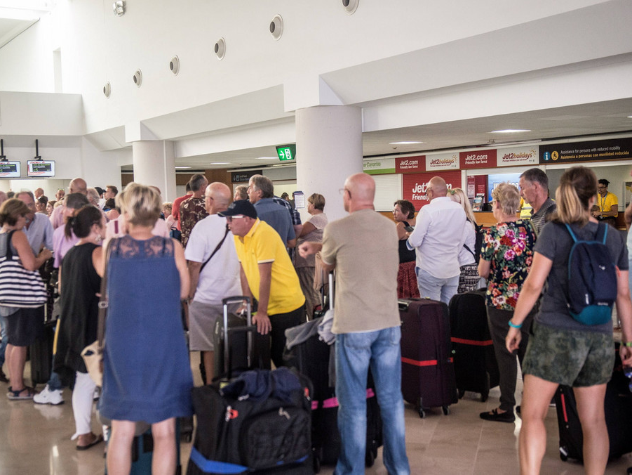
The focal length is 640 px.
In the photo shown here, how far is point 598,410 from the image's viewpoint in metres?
3.03

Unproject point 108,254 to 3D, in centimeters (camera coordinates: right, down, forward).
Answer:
(-93, 8, 284)

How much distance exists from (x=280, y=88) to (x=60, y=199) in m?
3.72

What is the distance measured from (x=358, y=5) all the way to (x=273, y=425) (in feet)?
19.4

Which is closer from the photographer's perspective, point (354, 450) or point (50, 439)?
point (354, 450)

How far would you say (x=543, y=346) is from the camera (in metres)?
3.00

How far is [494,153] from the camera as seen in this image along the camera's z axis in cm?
1399

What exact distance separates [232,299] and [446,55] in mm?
4447

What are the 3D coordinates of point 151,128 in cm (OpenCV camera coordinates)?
(-349, -231, 1348)

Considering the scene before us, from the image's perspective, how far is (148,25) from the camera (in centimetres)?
1236

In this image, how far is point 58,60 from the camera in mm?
17322

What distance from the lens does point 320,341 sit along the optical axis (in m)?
3.67

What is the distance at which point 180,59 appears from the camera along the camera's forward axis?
1133 cm

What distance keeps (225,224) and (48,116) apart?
13.2m

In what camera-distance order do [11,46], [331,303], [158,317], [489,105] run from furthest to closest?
[11,46] → [489,105] → [331,303] → [158,317]

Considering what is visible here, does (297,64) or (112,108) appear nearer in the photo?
(297,64)

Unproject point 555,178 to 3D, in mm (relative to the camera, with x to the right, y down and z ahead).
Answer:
(4916, -1215, 13210)

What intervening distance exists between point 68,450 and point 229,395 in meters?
1.78

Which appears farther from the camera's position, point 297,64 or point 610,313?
point 297,64

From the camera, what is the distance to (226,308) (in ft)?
11.3

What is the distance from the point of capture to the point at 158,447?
293cm

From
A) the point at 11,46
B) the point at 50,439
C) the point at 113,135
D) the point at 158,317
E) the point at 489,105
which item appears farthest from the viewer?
the point at 11,46

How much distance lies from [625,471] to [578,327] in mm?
1202
